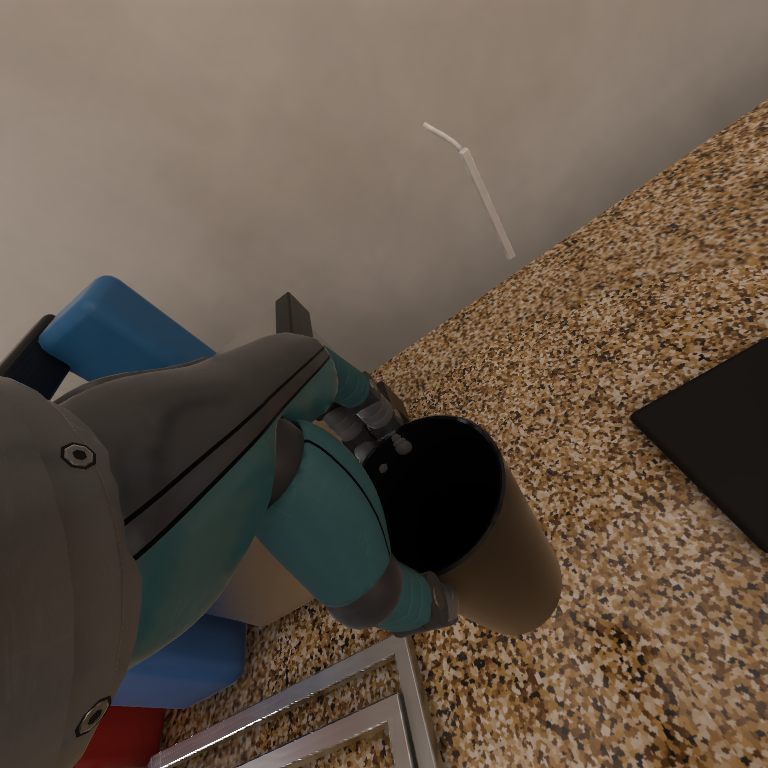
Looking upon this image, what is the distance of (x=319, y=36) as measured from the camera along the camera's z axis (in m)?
0.619

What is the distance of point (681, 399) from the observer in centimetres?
39.8

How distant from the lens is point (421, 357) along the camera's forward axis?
0.686 m

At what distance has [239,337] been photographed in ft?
1.731

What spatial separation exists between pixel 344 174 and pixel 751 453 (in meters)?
0.733

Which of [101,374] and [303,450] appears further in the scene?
[101,374]

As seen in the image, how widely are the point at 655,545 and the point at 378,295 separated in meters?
0.721

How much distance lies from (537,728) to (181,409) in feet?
1.377

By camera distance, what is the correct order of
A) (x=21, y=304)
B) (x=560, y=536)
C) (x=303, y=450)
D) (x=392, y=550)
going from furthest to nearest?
(x=21, y=304) > (x=560, y=536) > (x=392, y=550) > (x=303, y=450)

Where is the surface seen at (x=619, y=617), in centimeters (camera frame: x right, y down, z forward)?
(20.5, 20.3, 34.0)

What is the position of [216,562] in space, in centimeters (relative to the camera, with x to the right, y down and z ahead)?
(-2.8, 3.0, 6.5)

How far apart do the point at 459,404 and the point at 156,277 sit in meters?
0.658

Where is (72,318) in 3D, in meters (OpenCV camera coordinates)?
(-0.389, -0.082, 0.488)

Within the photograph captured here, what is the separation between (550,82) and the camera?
0.729 m

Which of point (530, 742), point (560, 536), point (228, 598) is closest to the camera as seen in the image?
point (530, 742)

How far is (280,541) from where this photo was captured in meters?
0.088

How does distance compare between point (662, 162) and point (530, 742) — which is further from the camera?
point (662, 162)

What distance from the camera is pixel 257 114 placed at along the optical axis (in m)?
0.663

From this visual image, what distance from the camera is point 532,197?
86.0 centimetres

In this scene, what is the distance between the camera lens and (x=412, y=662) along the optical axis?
0.399m

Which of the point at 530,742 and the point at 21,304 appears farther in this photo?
the point at 21,304

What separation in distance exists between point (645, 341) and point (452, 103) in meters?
0.556

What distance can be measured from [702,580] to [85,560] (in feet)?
1.419
